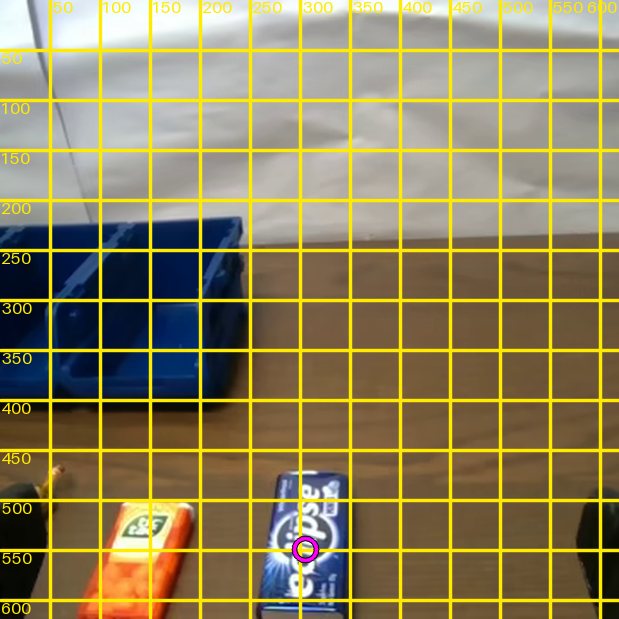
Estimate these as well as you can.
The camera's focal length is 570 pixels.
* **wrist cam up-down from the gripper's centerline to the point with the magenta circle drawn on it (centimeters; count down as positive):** 14.2
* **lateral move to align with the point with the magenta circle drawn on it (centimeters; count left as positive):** 0.7
